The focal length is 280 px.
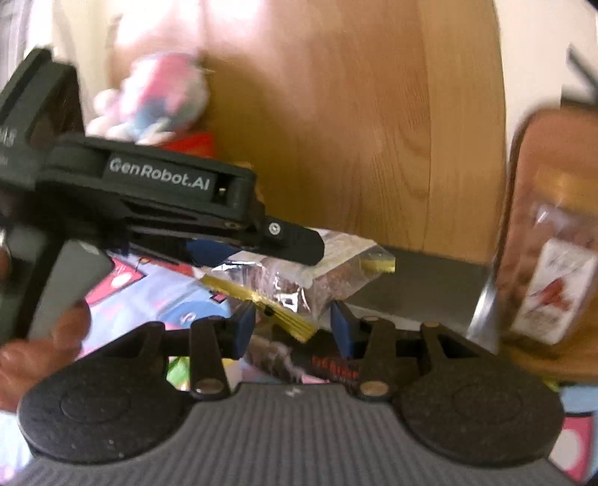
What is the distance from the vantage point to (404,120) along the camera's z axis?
275 millimetres

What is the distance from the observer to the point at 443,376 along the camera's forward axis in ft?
0.174

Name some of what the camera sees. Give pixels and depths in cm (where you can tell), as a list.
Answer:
- plush toy [157, 97]: 31.0 cm
- box [419, 291]

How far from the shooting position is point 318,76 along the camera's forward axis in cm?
29.7

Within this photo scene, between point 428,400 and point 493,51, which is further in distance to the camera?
point 493,51

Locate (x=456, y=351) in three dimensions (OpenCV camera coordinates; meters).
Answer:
(0.050, 0.035, 0.068)

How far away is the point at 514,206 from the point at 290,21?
346 mm

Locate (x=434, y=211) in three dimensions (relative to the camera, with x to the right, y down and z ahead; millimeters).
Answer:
(175, -32, 308)

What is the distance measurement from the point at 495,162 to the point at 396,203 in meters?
0.138

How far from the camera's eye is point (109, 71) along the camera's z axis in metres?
0.480

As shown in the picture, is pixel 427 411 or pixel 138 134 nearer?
pixel 427 411

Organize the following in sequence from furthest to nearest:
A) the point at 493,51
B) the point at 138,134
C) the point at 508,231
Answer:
1. the point at 138,134
2. the point at 508,231
3. the point at 493,51

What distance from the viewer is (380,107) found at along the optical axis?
28.1 centimetres

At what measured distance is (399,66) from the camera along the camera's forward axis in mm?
243

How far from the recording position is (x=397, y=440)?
0.038 meters

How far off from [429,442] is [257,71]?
1.329 ft

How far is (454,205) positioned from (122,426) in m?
0.348

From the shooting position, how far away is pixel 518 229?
0.779ft
